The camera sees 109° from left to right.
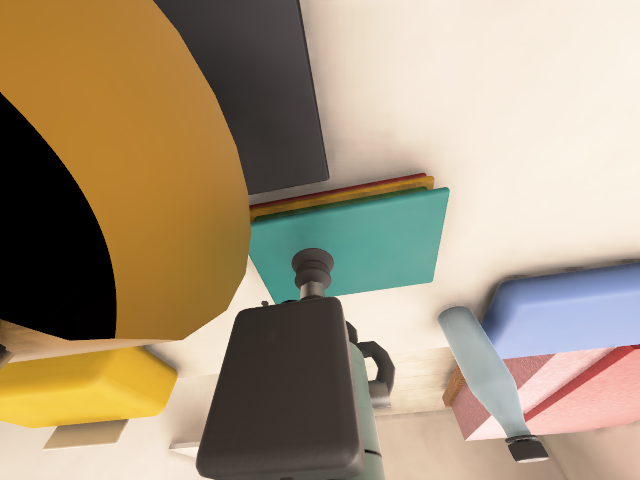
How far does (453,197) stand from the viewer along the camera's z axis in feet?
0.578

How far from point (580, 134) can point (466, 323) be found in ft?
0.621

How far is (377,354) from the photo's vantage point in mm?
87

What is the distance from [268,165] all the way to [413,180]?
94 mm

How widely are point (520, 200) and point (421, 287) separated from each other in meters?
0.116

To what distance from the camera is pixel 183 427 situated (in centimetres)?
147.6

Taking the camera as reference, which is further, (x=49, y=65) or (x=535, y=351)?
(x=535, y=351)

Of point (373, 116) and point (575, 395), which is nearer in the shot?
point (373, 116)

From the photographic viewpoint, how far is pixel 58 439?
308mm

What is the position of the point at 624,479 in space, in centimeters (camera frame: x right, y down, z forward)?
(268.3, 211.1, 201.8)

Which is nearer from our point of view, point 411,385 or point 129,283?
point 129,283

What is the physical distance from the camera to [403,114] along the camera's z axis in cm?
13.8

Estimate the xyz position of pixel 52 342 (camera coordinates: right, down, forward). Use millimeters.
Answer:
(-15, 6, 13)

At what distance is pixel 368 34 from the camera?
11.5 centimetres

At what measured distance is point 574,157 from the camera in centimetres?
15.9

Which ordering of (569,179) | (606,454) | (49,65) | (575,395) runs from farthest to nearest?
(606,454) → (575,395) → (569,179) → (49,65)

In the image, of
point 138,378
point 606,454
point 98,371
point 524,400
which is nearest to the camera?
point 98,371

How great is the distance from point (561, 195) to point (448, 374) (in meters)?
2.965

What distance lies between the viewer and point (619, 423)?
1859mm

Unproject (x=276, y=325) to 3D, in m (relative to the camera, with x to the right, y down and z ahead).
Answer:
(-0.012, 0.023, 0.061)

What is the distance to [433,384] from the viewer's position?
2.635m

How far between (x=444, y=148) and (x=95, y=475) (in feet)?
5.603

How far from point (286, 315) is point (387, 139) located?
131mm
